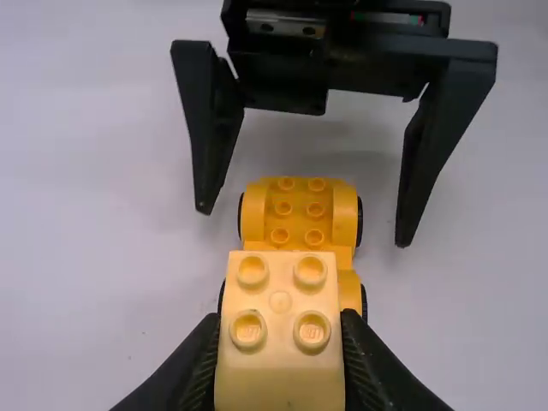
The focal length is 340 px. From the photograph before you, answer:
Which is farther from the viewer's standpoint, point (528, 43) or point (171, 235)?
point (528, 43)

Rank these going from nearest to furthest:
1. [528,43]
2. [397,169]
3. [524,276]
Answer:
1. [524,276]
2. [397,169]
3. [528,43]

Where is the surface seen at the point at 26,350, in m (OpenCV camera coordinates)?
(-0.119, 0.067, 0.155)

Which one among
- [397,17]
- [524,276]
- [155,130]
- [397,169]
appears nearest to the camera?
[397,17]

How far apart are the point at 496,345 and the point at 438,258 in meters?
0.05

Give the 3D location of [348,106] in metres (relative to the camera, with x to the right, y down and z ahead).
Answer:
(0.049, -0.076, 0.247)

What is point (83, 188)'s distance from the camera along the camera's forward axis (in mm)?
213

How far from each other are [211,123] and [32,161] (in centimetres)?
16.2

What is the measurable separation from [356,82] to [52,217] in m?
0.19

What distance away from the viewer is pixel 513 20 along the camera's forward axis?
1.010 ft

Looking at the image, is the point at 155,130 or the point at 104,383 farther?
the point at 155,130

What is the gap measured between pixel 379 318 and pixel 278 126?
145 millimetres

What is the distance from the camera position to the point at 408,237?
150mm

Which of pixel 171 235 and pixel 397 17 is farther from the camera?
pixel 171 235

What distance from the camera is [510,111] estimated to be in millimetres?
236

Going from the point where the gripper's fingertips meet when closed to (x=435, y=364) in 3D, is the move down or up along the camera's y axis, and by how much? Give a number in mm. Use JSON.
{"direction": "down", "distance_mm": 33}

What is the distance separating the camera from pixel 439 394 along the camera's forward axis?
0.451ft

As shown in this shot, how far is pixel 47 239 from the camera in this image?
0.19m

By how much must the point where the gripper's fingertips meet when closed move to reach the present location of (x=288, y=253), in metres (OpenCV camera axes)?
(0.002, -0.021, 0.005)

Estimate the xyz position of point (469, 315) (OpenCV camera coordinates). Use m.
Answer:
(0.088, 0.050, 0.155)

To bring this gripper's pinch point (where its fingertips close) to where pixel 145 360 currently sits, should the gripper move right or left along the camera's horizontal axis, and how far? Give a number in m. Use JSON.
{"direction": "left", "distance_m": 0.062}

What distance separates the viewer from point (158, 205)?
0.20 m

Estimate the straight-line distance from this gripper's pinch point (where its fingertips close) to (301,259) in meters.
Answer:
0.02

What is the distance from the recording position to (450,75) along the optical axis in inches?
5.09

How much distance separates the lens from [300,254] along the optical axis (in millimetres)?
99

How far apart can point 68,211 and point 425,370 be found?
21.3 cm

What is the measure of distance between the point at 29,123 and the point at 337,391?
292mm
